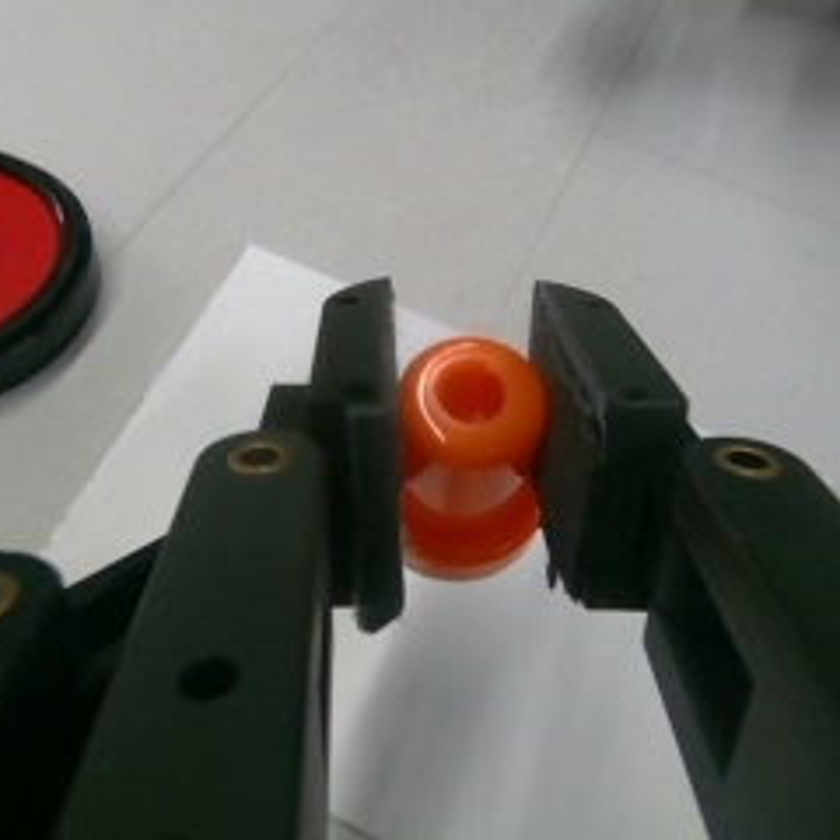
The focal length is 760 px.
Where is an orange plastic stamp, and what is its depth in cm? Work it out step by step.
Pixel: (474, 404)
Edges: (472, 337), (472, 575)
Size in the image = 575 - 337 = 238 px
True size ≈ 3.2 cm
Distance = focal length × true size / size in the image = 760 × 3.2 / 238 = 10.2 cm
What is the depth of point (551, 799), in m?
0.133
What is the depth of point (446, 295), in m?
0.191
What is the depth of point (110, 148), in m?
0.204
